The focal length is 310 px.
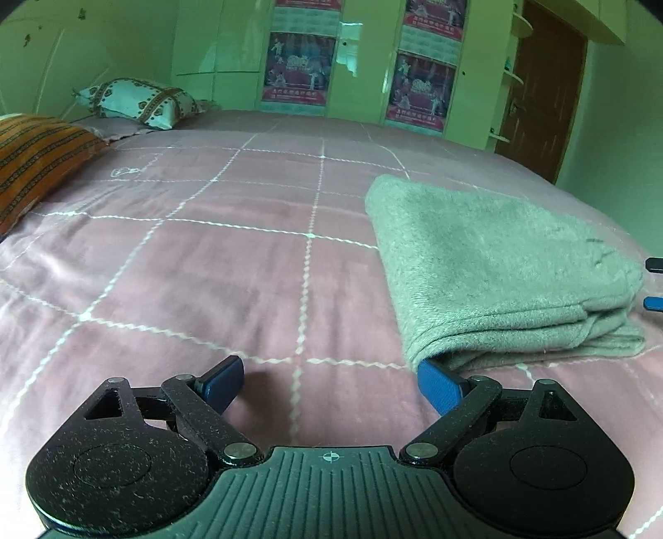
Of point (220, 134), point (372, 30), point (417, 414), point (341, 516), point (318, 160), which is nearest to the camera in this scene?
point (341, 516)

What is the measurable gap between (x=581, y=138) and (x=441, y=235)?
3313 millimetres

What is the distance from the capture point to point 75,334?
0.467 ft

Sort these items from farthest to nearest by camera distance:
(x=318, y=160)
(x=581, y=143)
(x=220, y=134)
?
(x=581, y=143), (x=220, y=134), (x=318, y=160)

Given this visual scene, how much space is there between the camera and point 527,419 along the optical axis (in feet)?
0.223

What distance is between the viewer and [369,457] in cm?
6.2

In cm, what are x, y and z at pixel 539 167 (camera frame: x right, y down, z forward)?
(198.9, -116.9, 236.3)

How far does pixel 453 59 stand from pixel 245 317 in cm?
211.5

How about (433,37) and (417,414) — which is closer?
(417,414)

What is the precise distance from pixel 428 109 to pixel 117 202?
6.358 ft

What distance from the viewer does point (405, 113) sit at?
67.37 inches

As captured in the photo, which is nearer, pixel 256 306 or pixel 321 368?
pixel 321 368

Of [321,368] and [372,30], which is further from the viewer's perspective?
[372,30]

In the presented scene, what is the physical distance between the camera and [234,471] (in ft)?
0.179

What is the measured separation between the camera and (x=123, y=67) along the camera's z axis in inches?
34.44

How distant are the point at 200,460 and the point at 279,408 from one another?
8.6 cm

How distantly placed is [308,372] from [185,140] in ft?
2.036

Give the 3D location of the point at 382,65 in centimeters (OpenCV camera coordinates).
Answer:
(29.7, -134.6, 152.1)

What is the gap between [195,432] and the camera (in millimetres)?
68

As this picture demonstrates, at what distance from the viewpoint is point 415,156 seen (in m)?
0.682

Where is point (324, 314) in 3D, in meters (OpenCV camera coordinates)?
(-0.006, 0.017, 0.204)

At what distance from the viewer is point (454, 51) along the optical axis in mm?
1439

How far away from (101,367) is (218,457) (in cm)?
12.2
